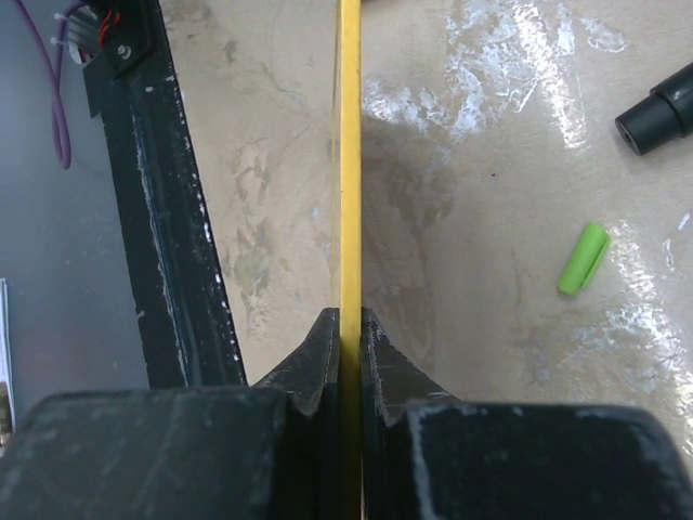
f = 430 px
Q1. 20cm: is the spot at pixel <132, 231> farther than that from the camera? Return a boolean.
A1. True

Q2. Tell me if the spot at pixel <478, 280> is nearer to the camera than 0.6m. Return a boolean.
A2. True

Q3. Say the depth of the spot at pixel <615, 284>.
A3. Somewhere near 23.8cm.

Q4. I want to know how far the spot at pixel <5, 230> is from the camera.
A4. Close to 54.2cm.

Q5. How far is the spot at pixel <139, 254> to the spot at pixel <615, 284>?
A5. That's roughly 40.6cm.

